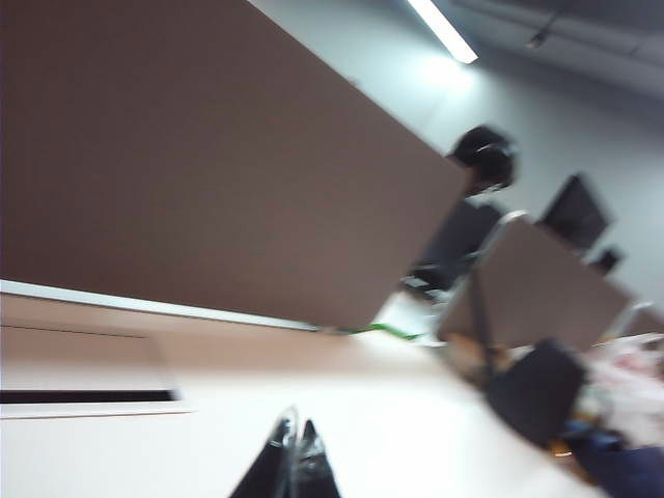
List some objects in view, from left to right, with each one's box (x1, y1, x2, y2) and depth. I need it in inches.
brown partition panel: [2, 0, 465, 326]; 18.1 in
fluorescent ceiling light: [408, 0, 478, 63]; 142.9 in
brown partition panel: [438, 216, 630, 350]; 43.5 in
black office chair: [486, 338, 585, 447]; 32.8 in
black monitor: [540, 173, 612, 252]; 58.8 in

